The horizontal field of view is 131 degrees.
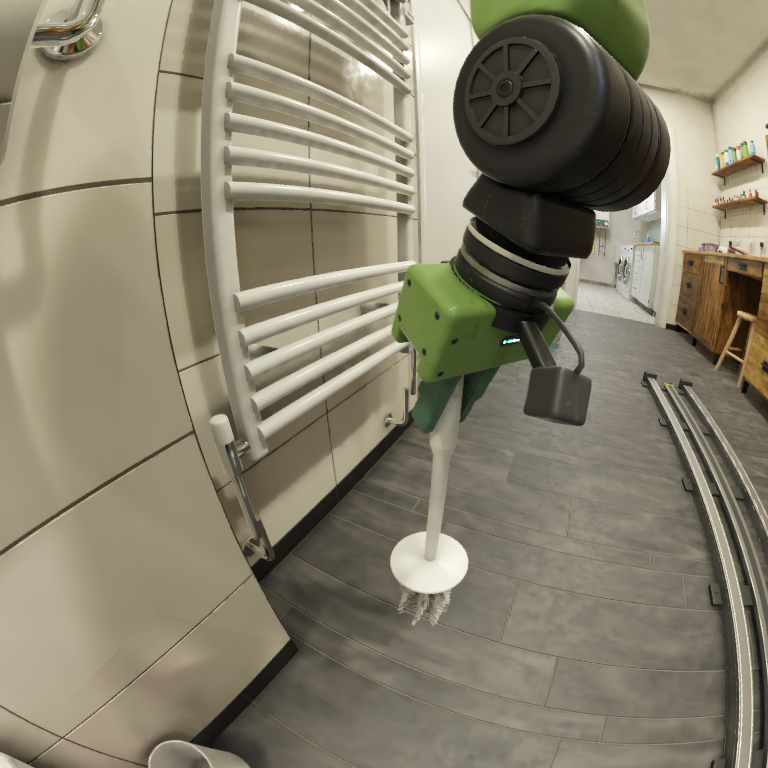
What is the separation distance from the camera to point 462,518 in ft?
2.393

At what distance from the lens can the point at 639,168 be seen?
96 mm

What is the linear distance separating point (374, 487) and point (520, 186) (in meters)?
0.814

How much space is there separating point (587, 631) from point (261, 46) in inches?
44.77

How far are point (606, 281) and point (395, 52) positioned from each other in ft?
22.784

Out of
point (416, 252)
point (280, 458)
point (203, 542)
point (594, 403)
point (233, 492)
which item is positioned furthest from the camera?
point (594, 403)

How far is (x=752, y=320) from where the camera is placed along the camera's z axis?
3.698 feet

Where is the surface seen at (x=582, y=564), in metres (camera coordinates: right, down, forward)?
(0.425, 0.386, 0.558)

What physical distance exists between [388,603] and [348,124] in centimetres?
82.0

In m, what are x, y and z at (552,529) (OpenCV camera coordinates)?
(0.393, 0.339, 0.664)

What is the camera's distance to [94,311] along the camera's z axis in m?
0.156

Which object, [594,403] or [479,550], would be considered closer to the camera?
[479,550]

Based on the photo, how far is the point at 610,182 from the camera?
0.338ft

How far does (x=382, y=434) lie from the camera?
0.941m

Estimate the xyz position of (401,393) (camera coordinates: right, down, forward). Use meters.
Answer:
(0.053, 0.029, 1.006)

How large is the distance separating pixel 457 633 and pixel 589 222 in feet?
2.016

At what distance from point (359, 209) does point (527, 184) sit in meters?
0.617

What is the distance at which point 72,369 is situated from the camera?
0.485 feet

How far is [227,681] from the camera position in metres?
0.287

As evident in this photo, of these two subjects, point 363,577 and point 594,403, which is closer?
point 363,577

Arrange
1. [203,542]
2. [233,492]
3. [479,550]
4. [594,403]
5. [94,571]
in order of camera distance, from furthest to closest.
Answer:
[594,403] > [479,550] > [233,492] > [203,542] > [94,571]

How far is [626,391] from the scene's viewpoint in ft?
4.250

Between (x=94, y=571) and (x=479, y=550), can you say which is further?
(x=479, y=550)
